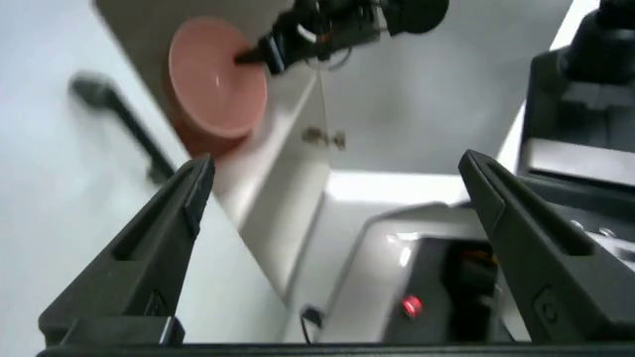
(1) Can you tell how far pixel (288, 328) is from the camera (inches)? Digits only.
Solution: 27.6
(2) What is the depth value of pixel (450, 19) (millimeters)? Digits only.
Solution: 501
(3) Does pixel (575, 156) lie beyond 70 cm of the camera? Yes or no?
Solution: No
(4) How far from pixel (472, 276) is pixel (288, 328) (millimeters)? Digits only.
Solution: 396
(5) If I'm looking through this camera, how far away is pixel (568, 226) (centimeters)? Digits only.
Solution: 8.5
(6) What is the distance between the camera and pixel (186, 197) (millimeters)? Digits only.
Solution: 100
